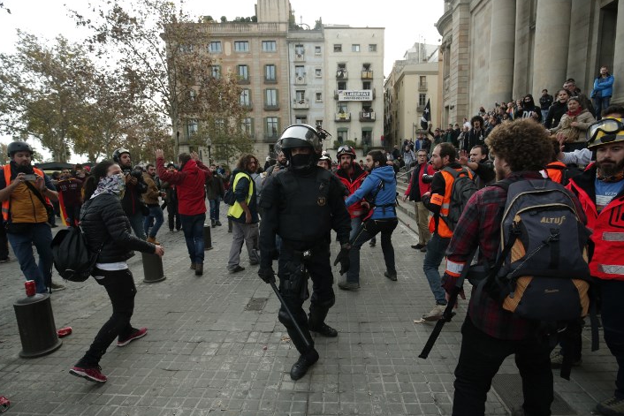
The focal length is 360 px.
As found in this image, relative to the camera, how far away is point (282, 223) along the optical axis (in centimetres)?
329

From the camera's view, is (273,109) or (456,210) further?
(273,109)

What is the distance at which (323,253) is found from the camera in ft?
11.1

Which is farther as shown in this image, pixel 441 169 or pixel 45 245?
pixel 45 245

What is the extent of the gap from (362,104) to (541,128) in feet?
160

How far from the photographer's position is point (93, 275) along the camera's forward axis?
3.34 m

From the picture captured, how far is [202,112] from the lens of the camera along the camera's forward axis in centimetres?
2246

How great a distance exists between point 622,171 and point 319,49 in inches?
1917

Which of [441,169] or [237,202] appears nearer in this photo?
[441,169]

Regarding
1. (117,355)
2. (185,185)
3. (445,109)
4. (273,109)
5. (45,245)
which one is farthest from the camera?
(273,109)

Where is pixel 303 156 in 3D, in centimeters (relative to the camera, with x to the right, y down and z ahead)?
(-8, -46, 328)

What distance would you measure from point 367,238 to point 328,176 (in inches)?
94.9

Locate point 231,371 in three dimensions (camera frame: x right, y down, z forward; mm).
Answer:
(-745, 1509, 3318)

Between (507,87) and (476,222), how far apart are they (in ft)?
50.6

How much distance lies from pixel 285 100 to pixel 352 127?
9727 mm

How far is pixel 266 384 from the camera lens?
3.11 metres

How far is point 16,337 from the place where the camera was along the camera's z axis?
424 cm

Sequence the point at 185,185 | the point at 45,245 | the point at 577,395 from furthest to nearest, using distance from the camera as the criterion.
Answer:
the point at 185,185 > the point at 45,245 > the point at 577,395

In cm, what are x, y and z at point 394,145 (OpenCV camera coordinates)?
(1315, -996, 5754)

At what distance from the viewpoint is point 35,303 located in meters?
3.67

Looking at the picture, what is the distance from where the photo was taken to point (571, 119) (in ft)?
18.9

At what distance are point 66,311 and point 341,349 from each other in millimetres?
3867

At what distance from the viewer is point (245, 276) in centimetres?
635
